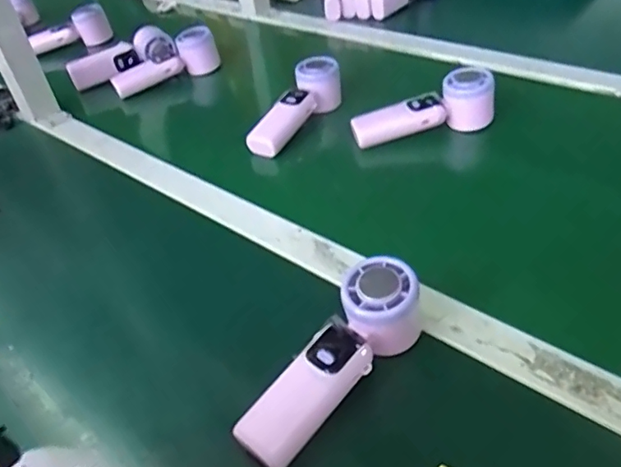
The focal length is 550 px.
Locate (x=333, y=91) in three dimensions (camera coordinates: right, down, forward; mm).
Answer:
(31, -185, 722)

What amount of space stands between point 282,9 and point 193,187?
0.602 metres

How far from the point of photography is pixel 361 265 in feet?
1.368

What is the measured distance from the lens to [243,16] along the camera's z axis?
104.2 centimetres

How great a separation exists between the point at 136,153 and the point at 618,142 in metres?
0.575

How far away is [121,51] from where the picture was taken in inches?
34.68

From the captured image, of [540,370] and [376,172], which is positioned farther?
[376,172]

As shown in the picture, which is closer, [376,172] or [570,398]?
[570,398]

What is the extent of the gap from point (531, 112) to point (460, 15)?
18.33 inches

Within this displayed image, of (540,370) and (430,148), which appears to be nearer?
(540,370)

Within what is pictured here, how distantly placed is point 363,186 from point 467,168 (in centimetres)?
12.3

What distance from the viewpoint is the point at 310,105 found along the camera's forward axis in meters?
0.687

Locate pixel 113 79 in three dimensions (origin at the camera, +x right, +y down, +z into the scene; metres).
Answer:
(-0.299, -0.234, 0.842)

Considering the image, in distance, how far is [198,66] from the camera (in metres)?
0.874

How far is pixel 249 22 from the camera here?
1047 millimetres

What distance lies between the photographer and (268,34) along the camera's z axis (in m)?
1.041

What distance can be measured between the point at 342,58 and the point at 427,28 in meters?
0.174

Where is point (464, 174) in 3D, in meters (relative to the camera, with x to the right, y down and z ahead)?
(0.181, -0.069, 0.646)

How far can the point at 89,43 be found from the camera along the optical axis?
1052mm

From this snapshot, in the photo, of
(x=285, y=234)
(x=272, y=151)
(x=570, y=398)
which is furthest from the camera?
(x=272, y=151)

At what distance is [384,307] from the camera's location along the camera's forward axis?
38.8 centimetres

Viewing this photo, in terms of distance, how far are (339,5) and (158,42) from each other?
31.2 centimetres

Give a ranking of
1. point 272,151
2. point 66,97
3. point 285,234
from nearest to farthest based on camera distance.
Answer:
point 285,234 < point 272,151 < point 66,97
